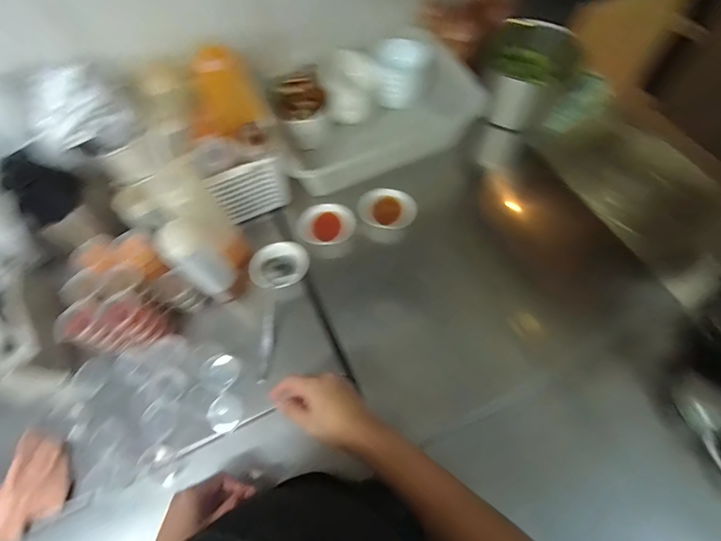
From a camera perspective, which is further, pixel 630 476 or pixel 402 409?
pixel 402 409

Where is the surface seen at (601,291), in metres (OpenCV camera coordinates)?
(0.491, 0.042, 0.755)

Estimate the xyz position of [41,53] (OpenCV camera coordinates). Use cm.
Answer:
(-51.7, -35.1, 59.9)

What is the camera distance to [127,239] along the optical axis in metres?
0.589

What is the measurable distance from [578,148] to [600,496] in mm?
673

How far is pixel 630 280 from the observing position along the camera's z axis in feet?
2.380

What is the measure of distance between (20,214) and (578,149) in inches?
40.58

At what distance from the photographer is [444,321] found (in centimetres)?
92.1

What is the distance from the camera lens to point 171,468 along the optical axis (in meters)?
0.535

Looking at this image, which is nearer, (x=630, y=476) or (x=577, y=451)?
(x=630, y=476)

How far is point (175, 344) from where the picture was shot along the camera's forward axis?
625mm

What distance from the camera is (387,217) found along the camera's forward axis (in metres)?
0.706

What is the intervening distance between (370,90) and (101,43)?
0.476 meters

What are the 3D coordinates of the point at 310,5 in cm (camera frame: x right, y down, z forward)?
(-8.8, -46.4, 64.9)

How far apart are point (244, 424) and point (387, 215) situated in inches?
17.01

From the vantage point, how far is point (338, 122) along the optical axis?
77.7cm

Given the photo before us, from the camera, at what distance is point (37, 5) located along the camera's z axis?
0.542 m

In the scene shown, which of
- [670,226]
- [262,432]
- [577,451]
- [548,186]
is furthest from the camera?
[548,186]

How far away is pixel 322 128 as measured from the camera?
775 mm

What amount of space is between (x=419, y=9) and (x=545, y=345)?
75.4 cm

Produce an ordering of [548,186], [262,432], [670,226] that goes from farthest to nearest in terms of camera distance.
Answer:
1. [548,186]
2. [670,226]
3. [262,432]

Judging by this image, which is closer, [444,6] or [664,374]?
[664,374]

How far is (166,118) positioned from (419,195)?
1.894 feet
